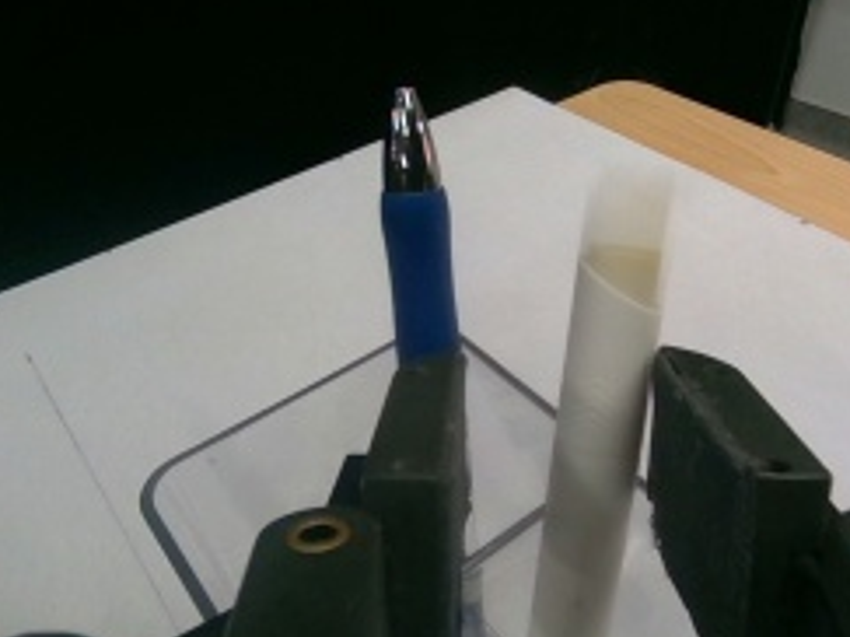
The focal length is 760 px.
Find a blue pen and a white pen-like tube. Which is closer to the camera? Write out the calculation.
Blue pen: pixel (414, 201), depth ≈ 12.4 cm
White pen-like tube: pixel (592, 558), depth ≈ 9.6 cm
Depths: 9.6 < 12.4
Answer: white pen-like tube
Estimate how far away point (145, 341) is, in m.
0.301
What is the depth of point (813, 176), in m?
0.408
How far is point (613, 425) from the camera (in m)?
0.091
